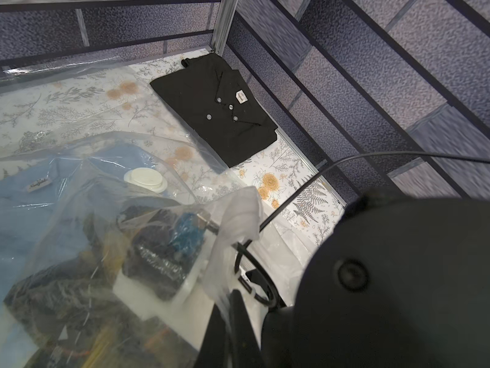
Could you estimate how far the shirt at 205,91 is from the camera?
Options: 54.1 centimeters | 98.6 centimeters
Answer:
54.1 centimeters
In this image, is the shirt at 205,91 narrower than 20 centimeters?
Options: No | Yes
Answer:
No
